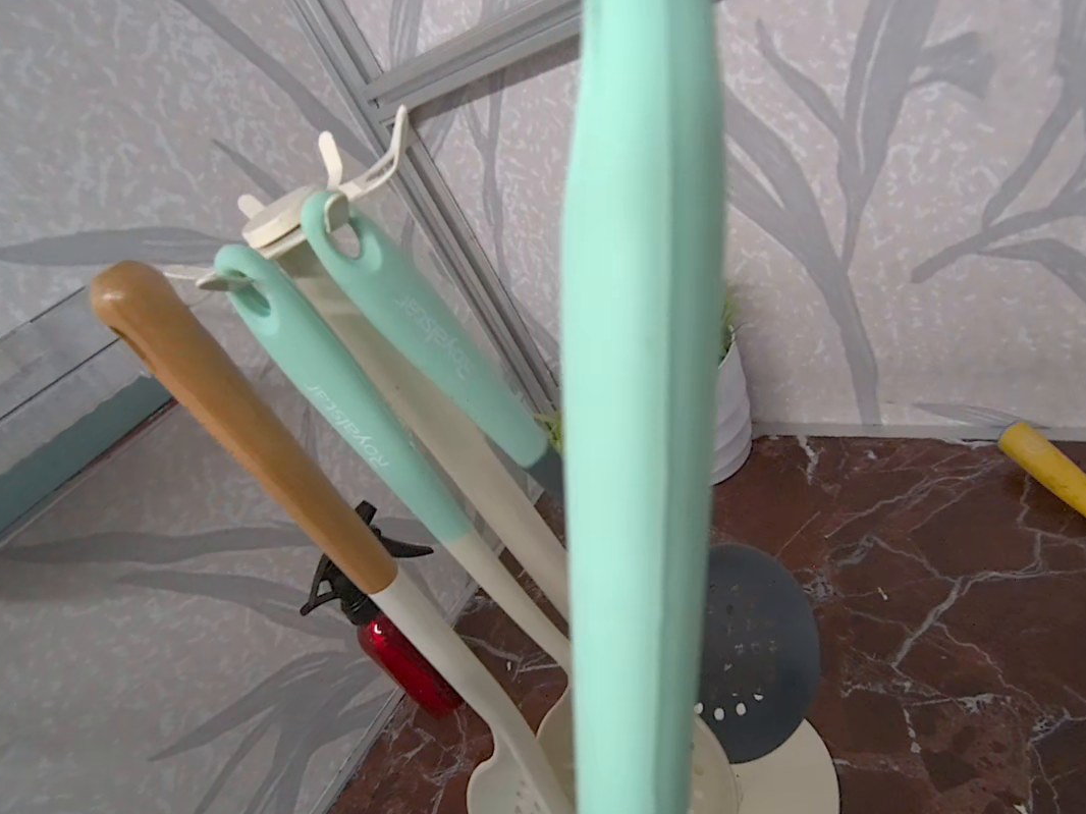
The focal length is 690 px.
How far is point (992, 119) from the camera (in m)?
0.446
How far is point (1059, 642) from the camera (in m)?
0.431
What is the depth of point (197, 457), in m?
0.579
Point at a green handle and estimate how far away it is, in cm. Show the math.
Location: (268, 300)
Edges: (225, 247), (454, 540)
Size in the image = √((454 - 225)² + (540 - 247)²) = 372 px
Real size ≈ 10.9 cm
Distance from the camera = focal length × real size / size in the image = 690 × 10.9 / 372 = 20.2 cm
